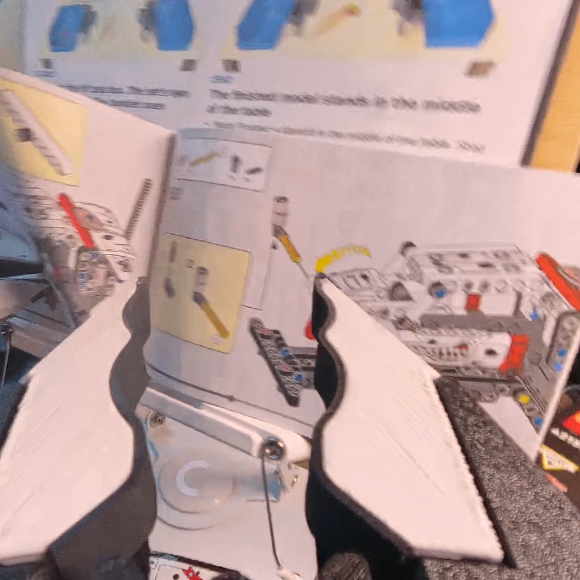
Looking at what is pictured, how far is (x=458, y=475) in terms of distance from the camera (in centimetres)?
7.4

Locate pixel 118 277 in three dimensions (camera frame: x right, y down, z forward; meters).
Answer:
(-0.090, -0.005, 0.218)

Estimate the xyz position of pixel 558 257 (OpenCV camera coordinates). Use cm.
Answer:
(9.3, -1.0, 17.2)

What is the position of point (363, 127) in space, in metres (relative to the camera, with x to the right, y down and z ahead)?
(0.028, -0.065, 0.194)

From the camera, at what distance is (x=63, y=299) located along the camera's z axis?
0.212 meters

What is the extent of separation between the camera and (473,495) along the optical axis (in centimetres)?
7.1

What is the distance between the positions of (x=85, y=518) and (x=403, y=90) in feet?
0.606

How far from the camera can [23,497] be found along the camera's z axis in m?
0.061

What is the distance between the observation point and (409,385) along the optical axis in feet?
0.308

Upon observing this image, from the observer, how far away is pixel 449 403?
0.090 meters

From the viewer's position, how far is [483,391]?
17.8 centimetres

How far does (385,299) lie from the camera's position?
0.610 ft

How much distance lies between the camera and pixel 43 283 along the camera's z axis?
255 mm
